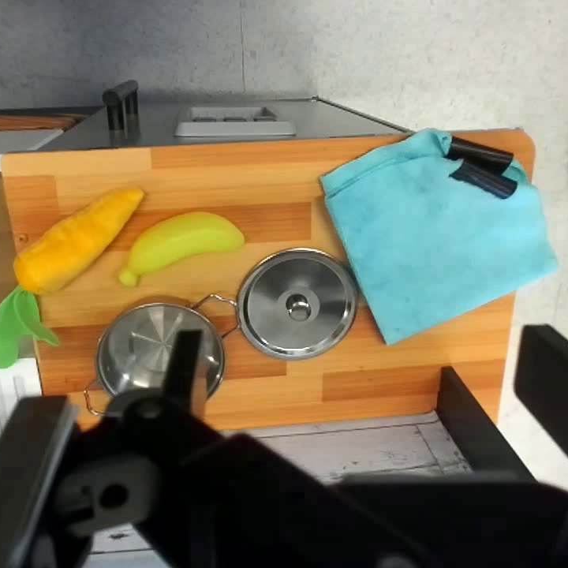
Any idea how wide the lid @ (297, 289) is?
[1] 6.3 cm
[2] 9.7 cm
2
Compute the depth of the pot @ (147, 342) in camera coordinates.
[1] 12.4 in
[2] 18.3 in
2
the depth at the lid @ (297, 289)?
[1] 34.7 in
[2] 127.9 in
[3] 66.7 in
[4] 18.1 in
4
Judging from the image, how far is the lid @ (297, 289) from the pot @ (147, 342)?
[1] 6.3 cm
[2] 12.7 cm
2
